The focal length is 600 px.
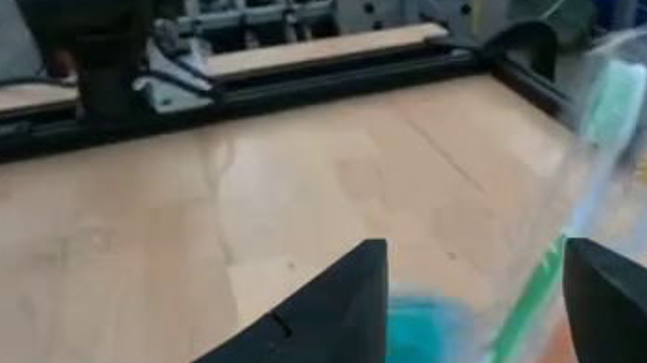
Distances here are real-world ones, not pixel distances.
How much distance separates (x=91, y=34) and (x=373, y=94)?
0.826 feet

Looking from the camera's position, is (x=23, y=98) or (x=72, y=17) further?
(x=23, y=98)

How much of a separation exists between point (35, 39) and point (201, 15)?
62.40 inches

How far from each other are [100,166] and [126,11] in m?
0.127

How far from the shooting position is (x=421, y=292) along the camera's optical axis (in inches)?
13.66

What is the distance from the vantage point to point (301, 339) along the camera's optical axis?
6.8 centimetres

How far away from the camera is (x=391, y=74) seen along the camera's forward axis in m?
0.588

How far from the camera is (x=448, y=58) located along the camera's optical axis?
60.8cm

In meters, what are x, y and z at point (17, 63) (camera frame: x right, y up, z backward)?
(-1.318, 0.521, -2.806)

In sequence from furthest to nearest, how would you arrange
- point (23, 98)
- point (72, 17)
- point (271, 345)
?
1. point (23, 98)
2. point (72, 17)
3. point (271, 345)

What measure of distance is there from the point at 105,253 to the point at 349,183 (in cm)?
17.2

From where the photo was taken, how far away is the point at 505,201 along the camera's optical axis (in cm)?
41.3

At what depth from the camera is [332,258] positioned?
0.383 m

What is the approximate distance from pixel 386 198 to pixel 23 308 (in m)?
0.234

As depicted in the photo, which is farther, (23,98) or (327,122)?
(23,98)

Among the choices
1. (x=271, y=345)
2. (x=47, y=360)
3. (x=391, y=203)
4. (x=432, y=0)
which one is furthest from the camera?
(x=432, y=0)

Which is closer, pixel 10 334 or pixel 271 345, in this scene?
pixel 271 345

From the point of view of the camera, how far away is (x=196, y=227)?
1.408ft

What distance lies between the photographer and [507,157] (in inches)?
18.27

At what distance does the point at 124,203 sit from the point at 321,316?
41.5 cm

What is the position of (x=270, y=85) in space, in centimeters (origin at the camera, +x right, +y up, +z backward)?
(-4.9, 9.3, -58.8)

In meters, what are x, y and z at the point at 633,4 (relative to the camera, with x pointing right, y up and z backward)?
(1.479, 0.848, -2.616)

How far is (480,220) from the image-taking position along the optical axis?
1.307 ft
